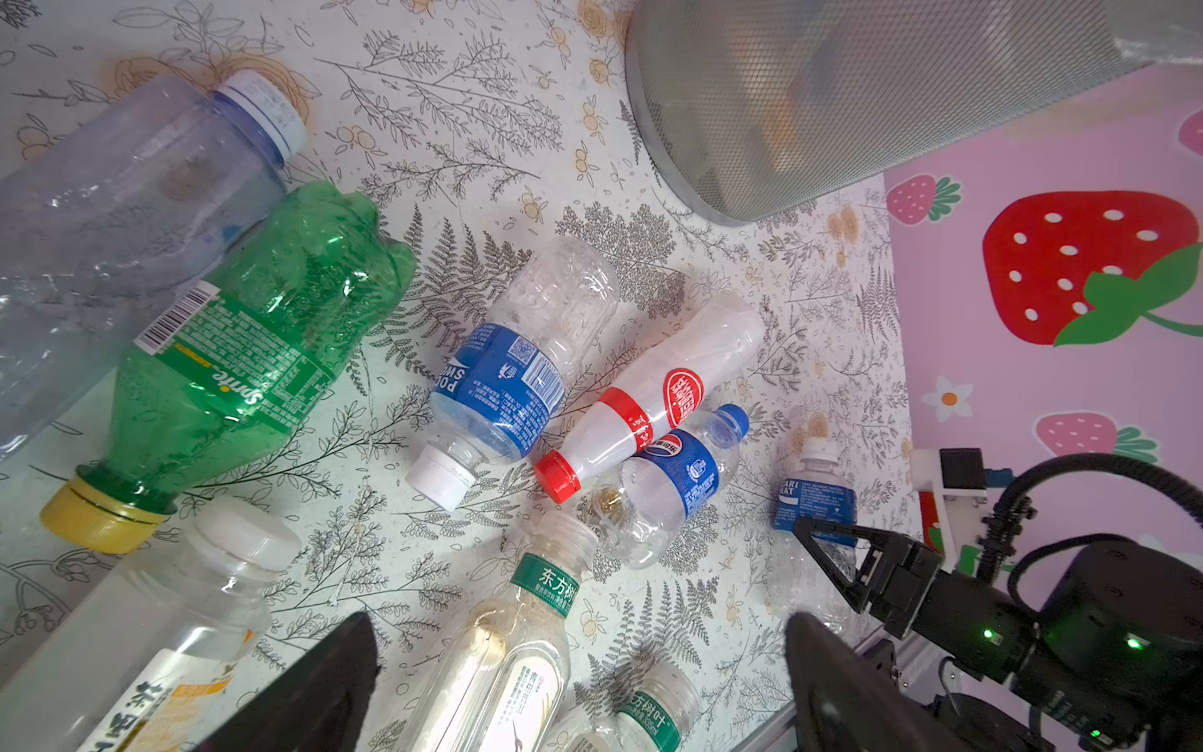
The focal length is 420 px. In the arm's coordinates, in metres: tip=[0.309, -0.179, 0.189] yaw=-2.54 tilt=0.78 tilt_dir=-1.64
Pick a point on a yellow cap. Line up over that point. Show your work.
Yellow cap: pixel (102, 523)
Spot straight below the gripper: (415, 523)
Offset right in the image: about -0.116 m
Offset up in the image: about 0.015 m
Image right, in the arm's axes = (cos(yaw), sin(yaw)) = (cos(-2.54), sin(-2.54)) = (-0.824, -0.566)
Image up, in the arm's axes = (-sin(yaw), cos(yaw)) = (0.566, -0.824)
Move = offset right * image right + offset up * image up = -0.116 * (-0.824, -0.566) + 0.015 * (0.566, -0.824) = (0.104, 0.053) m
Goal = tip + move = (0.309, -0.179) + (0.104, 0.053) = (0.413, -0.126) m
Distance to move = sqrt(0.104^2 + 0.053^2) = 0.117 m
Lined up before the move (within 0.02 m)? 0.117 >= 0.02, so no
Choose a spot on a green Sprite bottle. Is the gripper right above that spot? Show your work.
Green Sprite bottle: pixel (227, 371)
Spot straight below the gripper: (415, 523)
Offset right in the image: about -0.082 m
Offset up in the image: about 0.067 m
Image right, in the arm's axes = (cos(yaw), sin(yaw)) = (cos(-2.54), sin(-2.54)) = (-0.824, -0.566)
Image up, in the arm's axes = (-sin(yaw), cos(yaw)) = (0.566, -0.824)
Move = offset right * image right + offset up * image up = -0.082 * (-0.824, -0.566) + 0.067 * (0.566, -0.824) = (0.105, -0.009) m
Goal = tip + move = (0.309, -0.179) + (0.105, -0.009) = (0.414, -0.188) m
Distance to move = sqrt(0.105^2 + (-0.009)^2) = 0.105 m
Lined up (within 0.02 m)? 0.105 >= 0.02, so no
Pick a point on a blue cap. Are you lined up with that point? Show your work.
Blue cap: pixel (729, 411)
Spot straight below the gripper: (415, 523)
Offset right in the image: about 0.233 m
Offset up in the image: about 0.068 m
Image right, in the arm's axes = (cos(yaw), sin(yaw)) = (cos(-2.54), sin(-2.54)) = (-0.824, -0.566)
Image up, in the arm's axes = (-sin(yaw), cos(yaw)) = (0.566, -0.824)
Move = offset right * image right + offset up * image up = 0.233 * (-0.824, -0.566) + 0.068 * (0.566, -0.824) = (-0.154, -0.188) m
Goal = tip + move = (0.309, -0.179) + (-0.154, -0.188) = (0.155, -0.367) m
Distance to move = sqrt((-0.154)^2 + (-0.188)^2) = 0.243 m
Lined up (within 0.02 m)? 0.243 >= 0.02, so no
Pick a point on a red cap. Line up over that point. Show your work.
Red cap: pixel (557, 479)
Spot straight below the gripper: (415, 523)
Offset right in the image: about 0.079 m
Offset up in the image: about 0.022 m
Image right, in the arm's axes = (cos(yaw), sin(yaw)) = (cos(-2.54), sin(-2.54)) = (-0.824, -0.566)
Image up, in the arm's axes = (-sin(yaw), cos(yaw)) = (0.566, -0.824)
Move = offset right * image right + offset up * image up = 0.079 * (-0.824, -0.566) + 0.022 * (0.566, -0.824) = (-0.053, -0.063) m
Goal = tip + move = (0.309, -0.179) + (-0.053, -0.063) = (0.256, -0.242) m
Distance to move = sqrt((-0.053)^2 + (-0.063)^2) = 0.082 m
Lined up before the move (within 0.02 m)? 0.082 >= 0.02, so no
